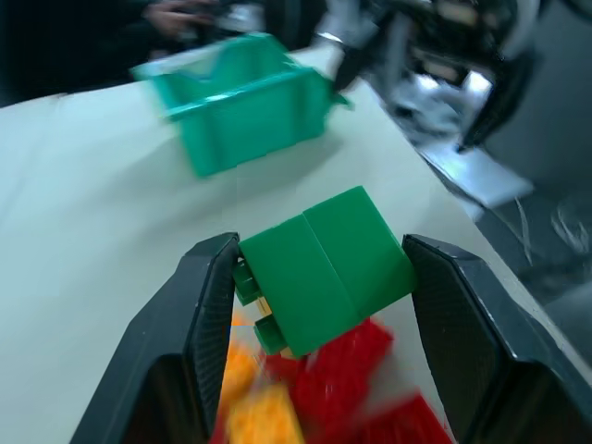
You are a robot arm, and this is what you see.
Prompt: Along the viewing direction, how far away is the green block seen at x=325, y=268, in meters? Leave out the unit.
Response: 0.096

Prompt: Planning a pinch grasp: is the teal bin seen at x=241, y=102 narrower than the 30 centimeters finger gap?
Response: Yes

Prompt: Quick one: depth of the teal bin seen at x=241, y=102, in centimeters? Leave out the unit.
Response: 32.0

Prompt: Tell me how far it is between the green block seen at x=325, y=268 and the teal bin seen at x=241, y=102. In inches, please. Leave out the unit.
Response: 10.2

